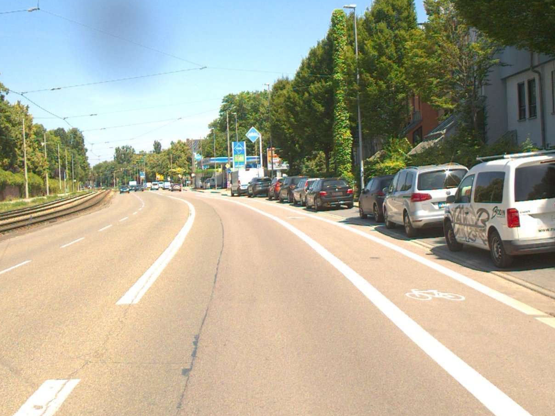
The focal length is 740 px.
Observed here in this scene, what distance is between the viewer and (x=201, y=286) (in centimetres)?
1076

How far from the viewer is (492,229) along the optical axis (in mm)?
13463

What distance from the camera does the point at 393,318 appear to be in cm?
855

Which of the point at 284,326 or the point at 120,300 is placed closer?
the point at 284,326

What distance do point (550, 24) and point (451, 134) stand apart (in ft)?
39.3

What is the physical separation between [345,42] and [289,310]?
42.3 m

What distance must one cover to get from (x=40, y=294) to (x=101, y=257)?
4929 mm

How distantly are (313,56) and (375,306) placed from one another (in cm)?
4334

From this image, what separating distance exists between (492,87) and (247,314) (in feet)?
88.2

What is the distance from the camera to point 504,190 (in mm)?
12719

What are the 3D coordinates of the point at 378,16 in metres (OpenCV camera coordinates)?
(5.39, -9.76, 39.49)

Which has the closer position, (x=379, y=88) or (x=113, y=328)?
(x=113, y=328)

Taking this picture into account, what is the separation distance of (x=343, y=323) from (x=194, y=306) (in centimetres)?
201

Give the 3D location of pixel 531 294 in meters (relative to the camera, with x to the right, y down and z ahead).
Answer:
(3.55, 1.14, 10.55)

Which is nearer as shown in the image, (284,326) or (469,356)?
(469,356)

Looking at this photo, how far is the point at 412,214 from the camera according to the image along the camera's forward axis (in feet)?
61.7

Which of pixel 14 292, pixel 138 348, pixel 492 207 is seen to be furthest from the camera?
pixel 492 207

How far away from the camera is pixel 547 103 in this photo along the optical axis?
28.6m

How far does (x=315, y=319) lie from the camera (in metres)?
8.45

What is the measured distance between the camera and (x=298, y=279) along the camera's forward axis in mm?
11610

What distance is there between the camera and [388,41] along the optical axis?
38.6 m

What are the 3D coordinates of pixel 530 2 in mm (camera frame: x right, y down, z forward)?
(6766, -5244, 19888)

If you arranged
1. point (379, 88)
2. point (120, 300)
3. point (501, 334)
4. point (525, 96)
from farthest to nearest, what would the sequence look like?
1. point (379, 88)
2. point (525, 96)
3. point (120, 300)
4. point (501, 334)
